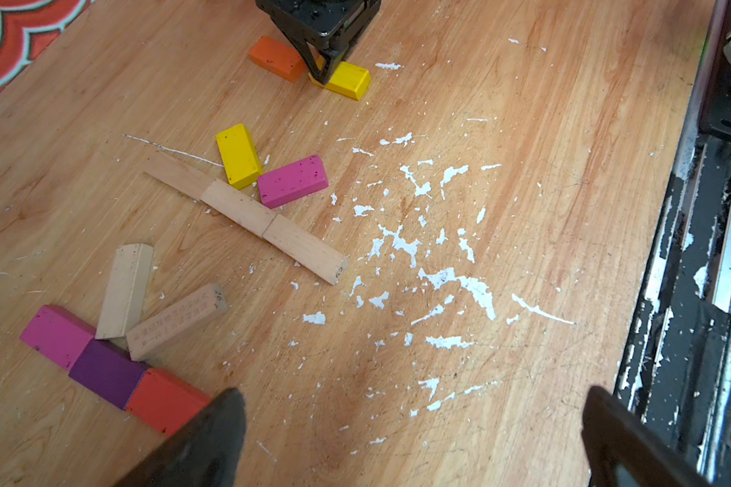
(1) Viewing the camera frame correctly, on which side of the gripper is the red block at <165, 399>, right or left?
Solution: left
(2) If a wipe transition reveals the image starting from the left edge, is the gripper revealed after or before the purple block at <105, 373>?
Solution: after
